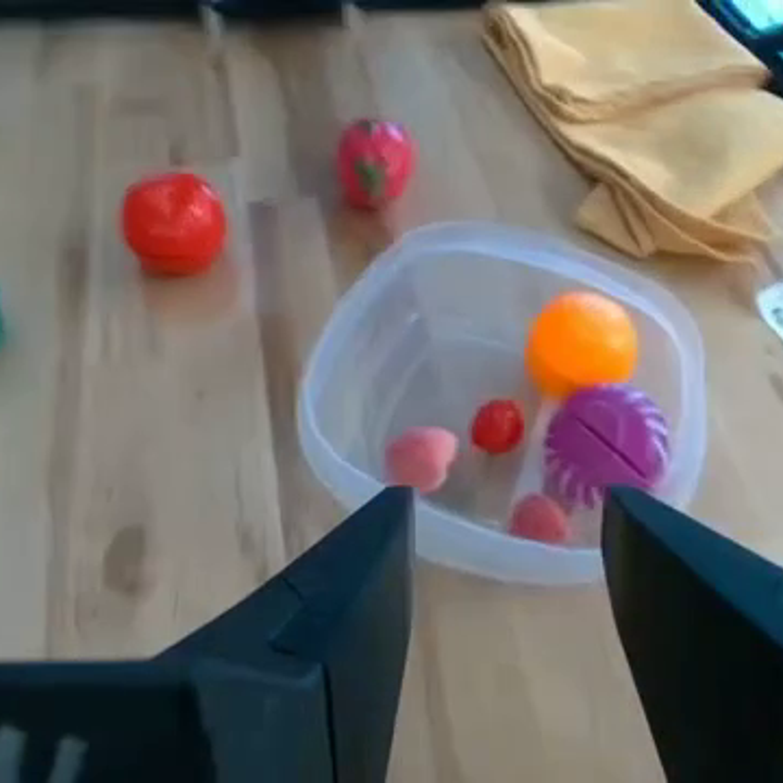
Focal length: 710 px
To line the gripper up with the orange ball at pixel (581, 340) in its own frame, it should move 2.0 in to the right and 1.5 in down.
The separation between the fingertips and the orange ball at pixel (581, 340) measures 9.4 in.
